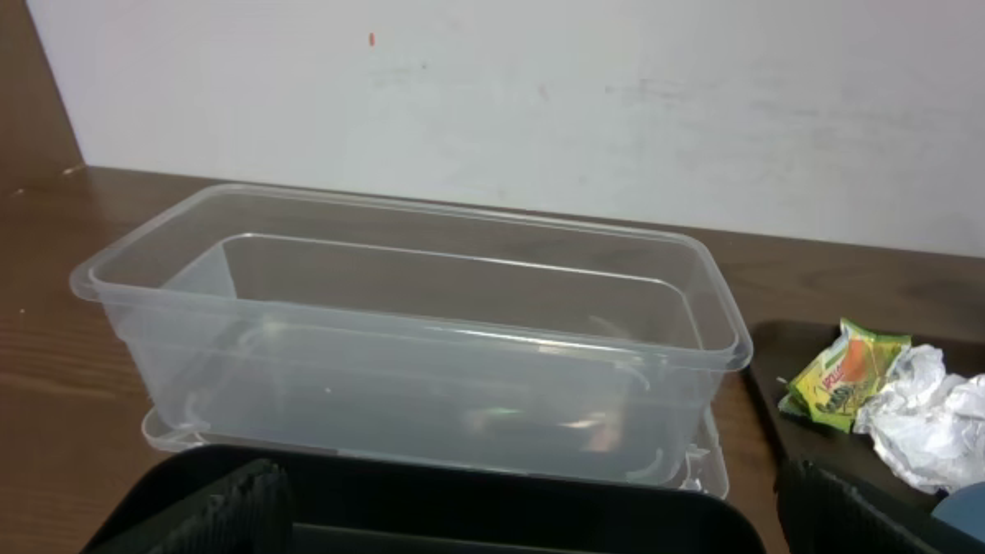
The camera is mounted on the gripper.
Fill the blank with left or right so the sentence is correct for the camera view: 'The gripper is not to the ___ of the tissue.' right
If this picture were projected onto a screen, which side would the tissue be on for the audience in front: left or right? right
